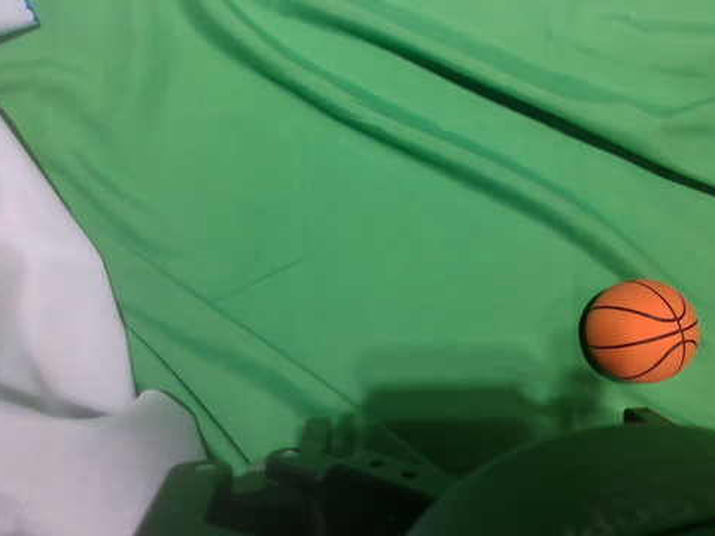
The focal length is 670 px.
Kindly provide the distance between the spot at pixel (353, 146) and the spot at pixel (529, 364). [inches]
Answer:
roughly 6.9 inches
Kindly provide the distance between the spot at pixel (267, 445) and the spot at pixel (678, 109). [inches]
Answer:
roughly 12.8 inches
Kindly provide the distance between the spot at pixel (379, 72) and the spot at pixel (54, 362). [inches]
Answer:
roughly 10.3 inches
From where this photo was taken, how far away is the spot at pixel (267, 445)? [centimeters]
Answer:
That's 42.2 centimeters.
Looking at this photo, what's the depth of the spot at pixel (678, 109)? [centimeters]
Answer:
The spot at pixel (678, 109) sits about 40.7 centimeters away.
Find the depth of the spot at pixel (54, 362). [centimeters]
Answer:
About 39.8 centimeters.
